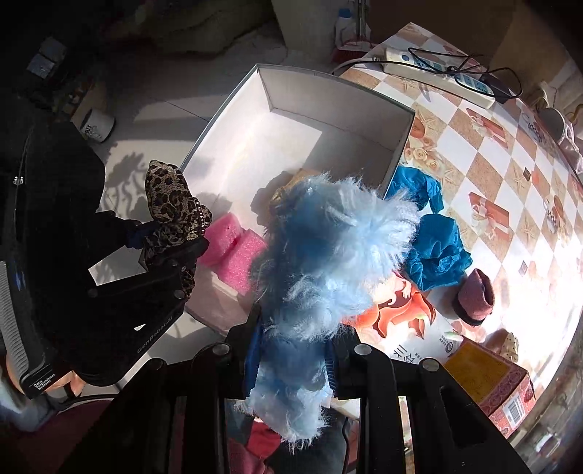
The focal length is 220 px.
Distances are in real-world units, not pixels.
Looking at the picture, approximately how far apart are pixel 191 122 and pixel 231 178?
3.385 ft

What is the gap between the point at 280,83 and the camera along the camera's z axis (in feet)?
0.783

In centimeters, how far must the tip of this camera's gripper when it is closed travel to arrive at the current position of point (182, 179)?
12.3

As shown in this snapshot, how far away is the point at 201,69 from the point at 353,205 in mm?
1636

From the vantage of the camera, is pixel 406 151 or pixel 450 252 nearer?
pixel 450 252

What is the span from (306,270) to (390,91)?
1.208 ft

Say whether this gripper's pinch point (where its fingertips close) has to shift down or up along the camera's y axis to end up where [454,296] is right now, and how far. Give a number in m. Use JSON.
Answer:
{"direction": "down", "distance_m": 0.029}

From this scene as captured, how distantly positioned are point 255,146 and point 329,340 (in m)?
0.298

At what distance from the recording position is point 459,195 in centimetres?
25.4

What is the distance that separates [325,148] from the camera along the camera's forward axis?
0.288m

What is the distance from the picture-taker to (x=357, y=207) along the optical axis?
0.072m

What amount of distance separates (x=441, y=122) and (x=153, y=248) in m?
0.414

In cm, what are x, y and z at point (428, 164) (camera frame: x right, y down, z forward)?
(19.4, -12.1, 26.5)

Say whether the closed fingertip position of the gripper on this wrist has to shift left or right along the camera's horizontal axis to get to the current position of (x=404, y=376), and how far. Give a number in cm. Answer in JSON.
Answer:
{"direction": "right", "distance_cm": 3.9}

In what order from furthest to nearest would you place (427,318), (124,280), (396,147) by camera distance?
(396,147), (427,318), (124,280)

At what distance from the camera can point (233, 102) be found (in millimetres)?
222

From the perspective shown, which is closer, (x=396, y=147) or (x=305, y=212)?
(x=305, y=212)

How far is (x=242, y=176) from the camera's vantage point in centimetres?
30.4

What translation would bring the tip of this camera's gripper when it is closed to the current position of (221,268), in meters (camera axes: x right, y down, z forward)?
(-0.090, -0.012, 0.135)

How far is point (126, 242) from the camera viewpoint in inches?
5.37

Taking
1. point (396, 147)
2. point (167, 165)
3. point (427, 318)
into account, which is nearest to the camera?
point (167, 165)

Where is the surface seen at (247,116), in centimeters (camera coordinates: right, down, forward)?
(-6.4, -18.0, 26.5)

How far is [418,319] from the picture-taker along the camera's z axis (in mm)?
197

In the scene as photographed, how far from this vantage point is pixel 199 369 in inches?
2.61

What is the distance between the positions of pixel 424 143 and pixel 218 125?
287 mm

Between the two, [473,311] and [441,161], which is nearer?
[473,311]

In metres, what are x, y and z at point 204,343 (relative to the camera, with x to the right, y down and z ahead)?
(-0.402, 0.427, 0.897)
